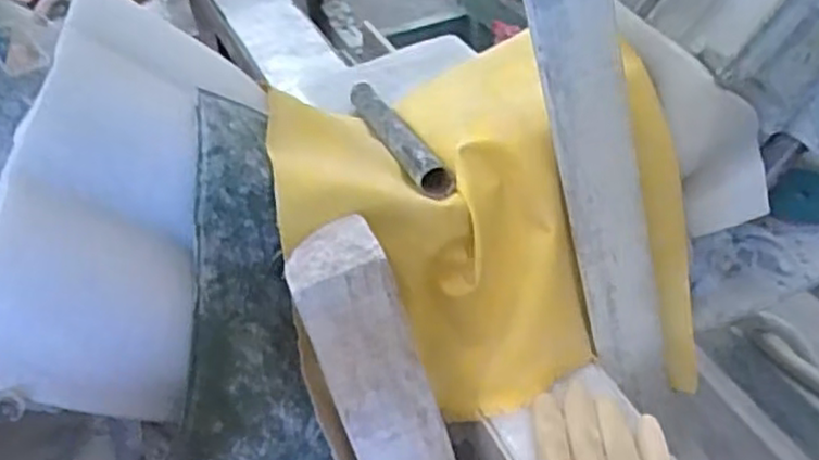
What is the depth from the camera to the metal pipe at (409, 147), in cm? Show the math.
Edges: (353, 85), (447, 196)
Actual span across the view ≈ 12.9 cm
Span in the image = sqrt((447 - 353)^2 + (196 - 85)^2) = 145 px
Focal length ≈ 790 px
Distance from the camera = focal length * actual span / span in the image = 790 * 12.9 / 145 = 70.3 cm
